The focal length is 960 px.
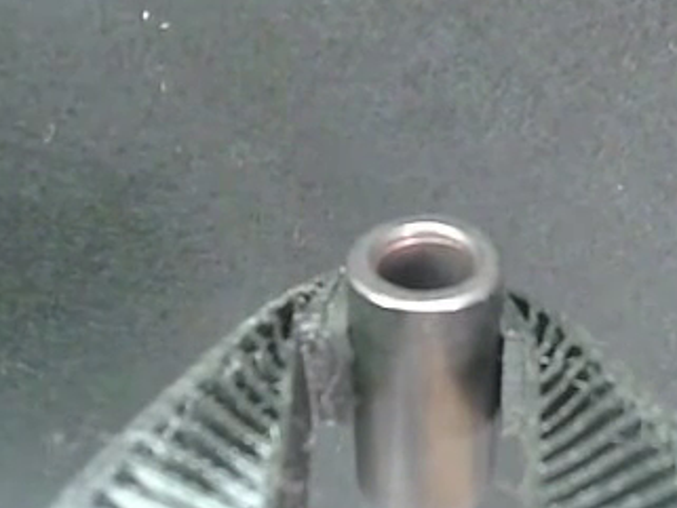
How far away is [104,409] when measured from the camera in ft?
0.689

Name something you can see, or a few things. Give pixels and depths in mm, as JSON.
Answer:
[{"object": "sleeve", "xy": [420, 428], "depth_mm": 125}]

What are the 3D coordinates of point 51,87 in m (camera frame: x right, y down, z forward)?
(-0.057, -0.034, 0.197)

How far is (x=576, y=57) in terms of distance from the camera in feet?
0.637

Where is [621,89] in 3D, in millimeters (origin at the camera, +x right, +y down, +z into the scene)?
(60, -35, 195)

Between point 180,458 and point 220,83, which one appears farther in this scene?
point 220,83

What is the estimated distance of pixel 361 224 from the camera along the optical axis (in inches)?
7.94

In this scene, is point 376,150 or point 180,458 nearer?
point 180,458

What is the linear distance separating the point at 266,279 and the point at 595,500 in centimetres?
12.0

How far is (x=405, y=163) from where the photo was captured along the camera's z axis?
19.9 centimetres

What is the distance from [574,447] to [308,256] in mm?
110

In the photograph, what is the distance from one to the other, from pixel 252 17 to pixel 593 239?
8.6 cm

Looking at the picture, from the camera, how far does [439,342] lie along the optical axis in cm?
11.7

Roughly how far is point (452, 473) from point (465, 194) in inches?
3.22

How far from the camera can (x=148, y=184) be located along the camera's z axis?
0.658 feet

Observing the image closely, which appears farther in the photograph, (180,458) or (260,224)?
(260,224)

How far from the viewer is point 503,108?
7.74 inches

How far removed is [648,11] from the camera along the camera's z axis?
7.57 inches
